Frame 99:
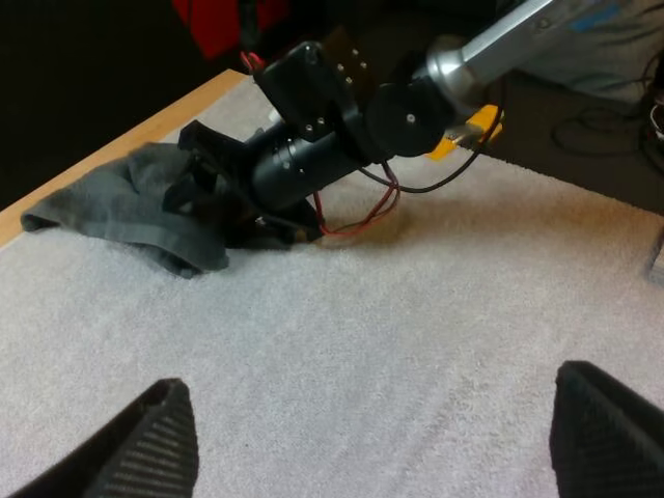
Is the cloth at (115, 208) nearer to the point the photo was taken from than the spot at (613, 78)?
Yep

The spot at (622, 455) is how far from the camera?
From where the picture was taken, the spot at (622, 455) is about 3.1 in away.

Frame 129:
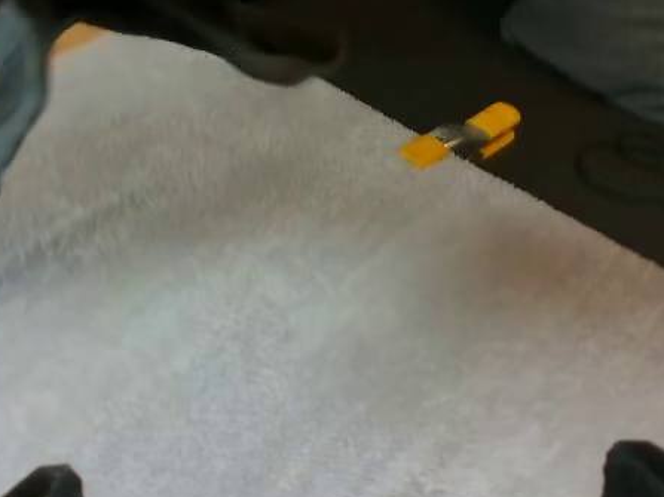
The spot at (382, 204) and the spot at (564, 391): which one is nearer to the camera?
Out of the spot at (382, 204) and the spot at (564, 391), closest to the camera is the spot at (564, 391).

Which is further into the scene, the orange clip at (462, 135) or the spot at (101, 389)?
Measured from the camera, the farther of the orange clip at (462, 135) and the spot at (101, 389) is the orange clip at (462, 135).

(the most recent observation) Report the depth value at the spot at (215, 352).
Measured from the camera, the spot at (215, 352) is 19.8 in away.

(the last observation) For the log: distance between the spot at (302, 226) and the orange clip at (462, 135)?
The distance from the spot at (302, 226) to the orange clip at (462, 135) is 6.9 in.

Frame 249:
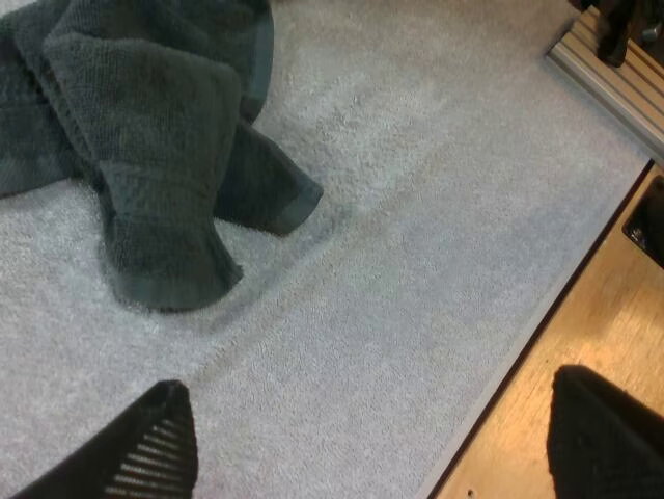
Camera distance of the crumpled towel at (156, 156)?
The distance from the camera to the crumpled towel at (156, 156) is 12.8 in.

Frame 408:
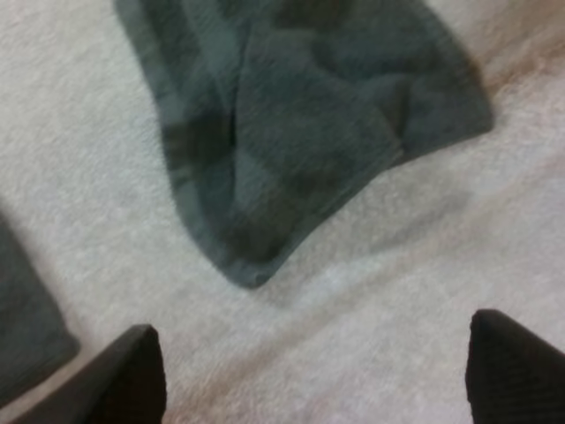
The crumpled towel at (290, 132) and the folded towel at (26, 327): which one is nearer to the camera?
For the crumpled towel at (290, 132) versus the folded towel at (26, 327), closer to the camera is the folded towel.

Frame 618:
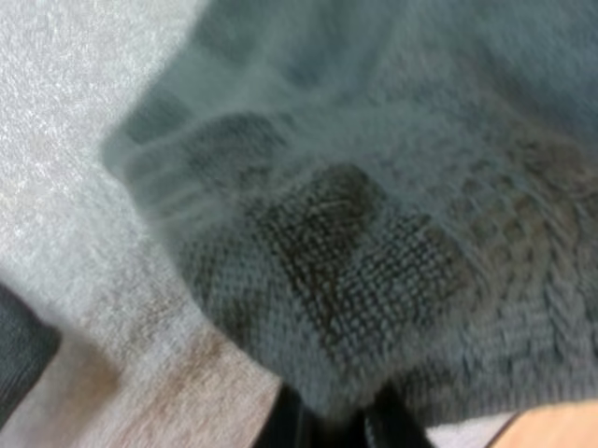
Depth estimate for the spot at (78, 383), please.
The spot at (78, 383) lies at roughly 12.0 in from the camera.

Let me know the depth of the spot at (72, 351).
Along the camera's viewing axis, the spot at (72, 351) is 11.9 in out.

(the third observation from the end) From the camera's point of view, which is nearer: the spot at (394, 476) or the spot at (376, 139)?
Looking at the spot at (394, 476) and the spot at (376, 139), the camera sits closer to the spot at (394, 476).

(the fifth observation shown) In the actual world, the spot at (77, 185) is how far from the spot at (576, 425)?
Between the spot at (77, 185) and the spot at (576, 425), the distance is 10.8 in.

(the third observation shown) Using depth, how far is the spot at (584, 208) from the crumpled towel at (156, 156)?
distance from the spot at (584, 208) to the crumpled towel at (156, 156) is roughly 12.3 in

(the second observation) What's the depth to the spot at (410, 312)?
Looking through the camera, the spot at (410, 312) is about 21.7 in away.

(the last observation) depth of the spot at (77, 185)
In camera coordinates, the spot at (77, 185) has a depth of 11.3 in.

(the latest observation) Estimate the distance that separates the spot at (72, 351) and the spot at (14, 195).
The direct distance between the spot at (72, 351) and the spot at (14, 195) works out to 3.4 in.

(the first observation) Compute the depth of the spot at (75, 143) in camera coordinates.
The distance from the camera to the spot at (75, 143) comes out to 35.9 in.

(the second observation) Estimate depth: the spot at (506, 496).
Measured from the camera, the spot at (506, 496) is 18.4 in away.

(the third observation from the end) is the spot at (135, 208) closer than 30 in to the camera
Yep

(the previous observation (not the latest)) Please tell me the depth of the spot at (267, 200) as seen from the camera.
Along the camera's viewing axis, the spot at (267, 200) is 13.4 in out.

